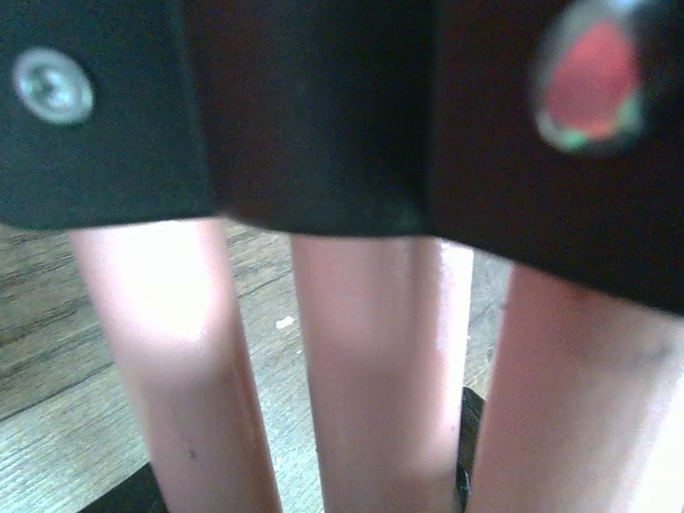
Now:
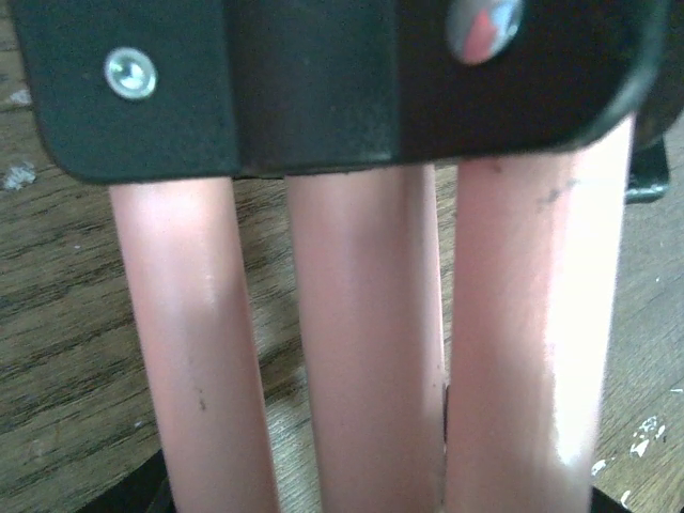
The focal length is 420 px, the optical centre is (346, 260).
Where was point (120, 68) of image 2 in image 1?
moved
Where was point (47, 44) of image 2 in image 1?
out of view
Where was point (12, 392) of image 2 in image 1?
out of view
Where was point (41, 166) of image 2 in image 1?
out of view
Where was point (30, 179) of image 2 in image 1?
out of view
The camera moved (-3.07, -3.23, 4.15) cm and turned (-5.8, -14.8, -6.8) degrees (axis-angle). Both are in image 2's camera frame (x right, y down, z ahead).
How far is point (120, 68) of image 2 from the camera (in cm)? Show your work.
In image 1: it moved, so can't triangulate
Depth ~ 4.6 cm
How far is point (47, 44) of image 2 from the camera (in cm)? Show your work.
In image 1: out of view, so can't triangulate
Depth ~ 4.5 cm
